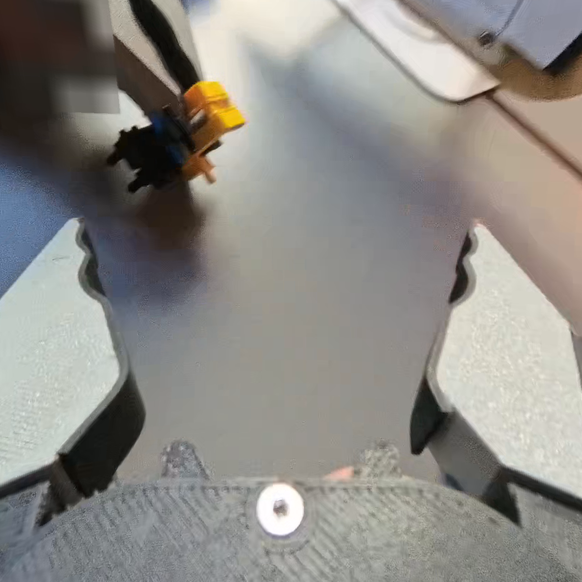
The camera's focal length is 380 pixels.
Operator: In this picture, how far from the camera is the spot at (x=323, y=45)? Use cm.
Robot: ~31.7 centimeters
Operator: nearer the camera? the spot at (x=256, y=385) or the spot at (x=348, y=254)
Robot: the spot at (x=256, y=385)
Operator: Check if the spot at (x=294, y=212) is closer to camera than the spot at (x=342, y=28). Yes or no?
Robot: yes
Operator: Using depth, how far is the spot at (x=149, y=357) from the spot at (x=232, y=246)? Use cm.
Robot: ~7.3 centimeters
